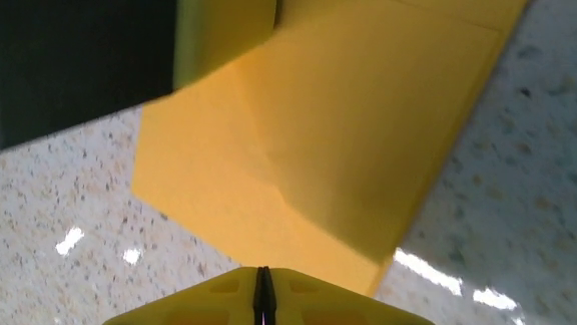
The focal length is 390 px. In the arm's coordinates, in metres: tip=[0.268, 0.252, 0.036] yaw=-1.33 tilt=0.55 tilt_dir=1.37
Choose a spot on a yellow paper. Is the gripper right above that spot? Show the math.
Yellow paper: pixel (300, 156)
Going straight down, the gripper lands at: (309, 236)
Offset right in the image ≈ -0.002 m
Offset up in the image ≈ 0.024 m
Image right, in the arm's axes = (cos(yaw), sin(yaw)) = (cos(-1.33), sin(-1.33)) = (0.238, -0.971)
Image up, in the arm's axes = (-sin(yaw), cos(yaw)) = (0.971, 0.238)
Move = offset right × image right + offset up × image up = -0.002 × (0.238, -0.971) + 0.024 × (0.971, 0.238) = (0.023, 0.008) m
New position = tip + move = (0.268, 0.252) + (0.023, 0.008) = (0.291, 0.260) m
Length of the move = √(0.023² + 0.008²) = 0.024 m
Lined up (within 0.02 m)? 0.024 ≥ 0.02, so no
